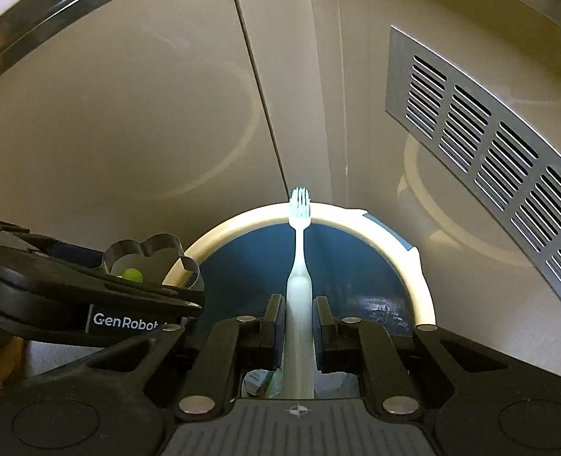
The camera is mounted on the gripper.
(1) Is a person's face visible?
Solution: No
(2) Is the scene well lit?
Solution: Yes, fairly well lit
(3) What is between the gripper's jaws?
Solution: A pale, fork-like utensil
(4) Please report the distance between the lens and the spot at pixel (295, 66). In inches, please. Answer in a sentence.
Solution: The image puts the spot at pixel (295, 66) at a depth of 12.9 inches.
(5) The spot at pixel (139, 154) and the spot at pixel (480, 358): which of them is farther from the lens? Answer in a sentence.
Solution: In terms of distance to the camera, between the spot at pixel (139, 154) and the spot at pixel (480, 358) the larger belongs to the spot at pixel (139, 154).
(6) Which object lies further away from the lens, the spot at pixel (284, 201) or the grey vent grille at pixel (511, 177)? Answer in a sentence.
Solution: As for the spot at pixel (284, 201) and the grey vent grille at pixel (511, 177), the farther away is the spot at pixel (284, 201).
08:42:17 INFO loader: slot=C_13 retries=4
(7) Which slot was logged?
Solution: The logged slot was C_13.
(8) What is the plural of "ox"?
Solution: Oxen
